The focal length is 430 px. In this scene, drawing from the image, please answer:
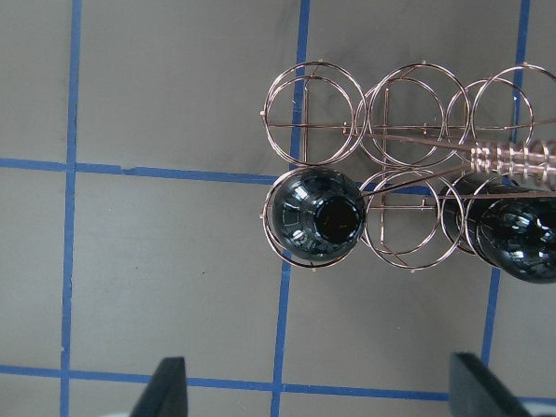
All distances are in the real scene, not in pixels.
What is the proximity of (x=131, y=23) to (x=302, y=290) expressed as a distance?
1.132ft

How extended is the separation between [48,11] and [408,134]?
409 millimetres

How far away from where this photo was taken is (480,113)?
0.467m

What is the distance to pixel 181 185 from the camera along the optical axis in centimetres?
47.7

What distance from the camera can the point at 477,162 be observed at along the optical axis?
6.50 inches

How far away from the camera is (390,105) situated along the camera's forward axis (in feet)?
1.531

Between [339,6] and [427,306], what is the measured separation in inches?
13.64

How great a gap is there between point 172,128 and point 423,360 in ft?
1.273

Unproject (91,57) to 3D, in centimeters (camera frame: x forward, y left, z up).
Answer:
(46.3, 20.0, 16.2)

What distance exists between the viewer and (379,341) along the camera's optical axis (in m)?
0.495

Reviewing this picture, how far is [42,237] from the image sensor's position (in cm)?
48.5

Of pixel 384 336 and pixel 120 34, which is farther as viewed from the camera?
pixel 384 336

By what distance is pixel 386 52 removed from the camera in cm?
46.0

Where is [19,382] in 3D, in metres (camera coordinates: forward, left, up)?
(0.504, 0.299, -0.200)

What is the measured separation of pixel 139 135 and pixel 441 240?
353mm

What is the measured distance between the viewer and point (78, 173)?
47.7 centimetres

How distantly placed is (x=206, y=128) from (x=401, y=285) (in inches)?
11.04

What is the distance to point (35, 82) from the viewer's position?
1.529 ft

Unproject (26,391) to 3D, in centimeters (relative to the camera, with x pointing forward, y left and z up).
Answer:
(50.5, 29.1, -21.2)
